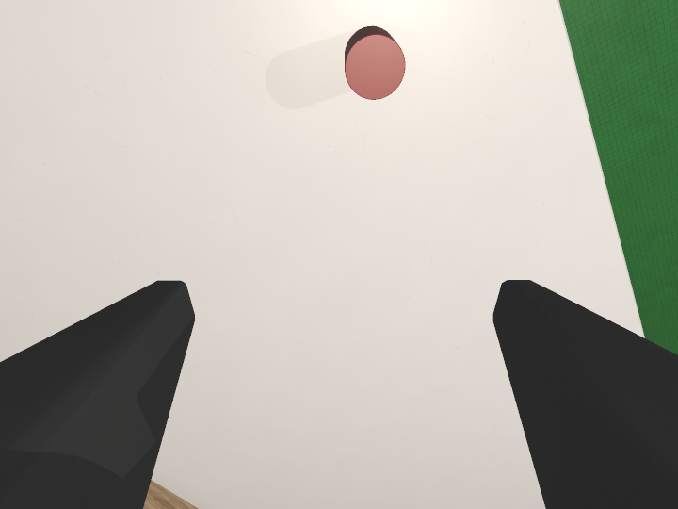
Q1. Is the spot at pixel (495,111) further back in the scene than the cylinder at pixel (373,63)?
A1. yes

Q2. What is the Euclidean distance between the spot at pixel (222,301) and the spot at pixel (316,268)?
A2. 13.1 centimetres

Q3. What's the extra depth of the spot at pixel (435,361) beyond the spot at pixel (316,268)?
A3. 9.0 centimetres

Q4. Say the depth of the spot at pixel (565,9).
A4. 97.2 centimetres

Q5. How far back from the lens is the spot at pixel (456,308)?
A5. 52.2 centimetres

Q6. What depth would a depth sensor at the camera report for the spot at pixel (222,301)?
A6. 51.7 centimetres

